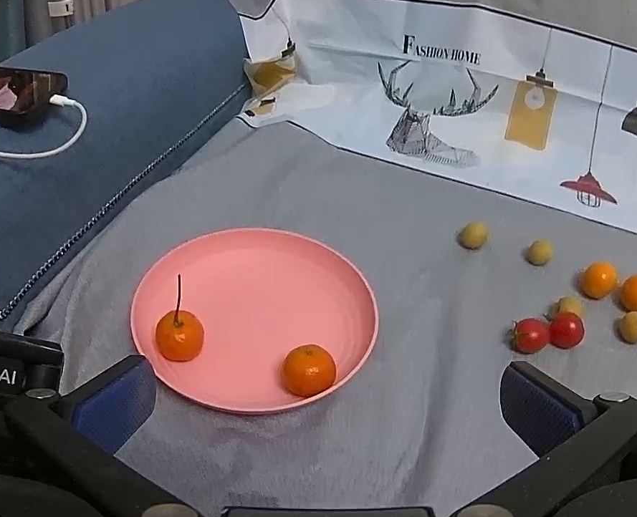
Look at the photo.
> What is the distance between the pink plate near (261,272) and the blue sofa armrest near (46,187), measured point to point (centimeters)?
Roughly 20.7 centimetres
> Estimate depth: the blue sofa armrest near (46,187). (Unit: centimeters)
Roughly 41.1 centimetres
> Give the depth of the pink plate near (261,272) relative to the camera. (Unit: centimeters)
Roughly 48.8 centimetres
> Please tell me the depth of the printed cloth backrest near (585,114) as seen from the camera. (Unit: centimeters)
Roughly 69.5 centimetres
> In the actual world, the spot at (379,276) is how far from the printed cloth backrest near (585,114) (centimeters)?
Roughly 44.0 centimetres
> Is the spot at (122,392) more distant from the camera than 30 centimetres?
No
> farther from camera: the spot at (68,327) or the spot at (92,193)?
The spot at (92,193)
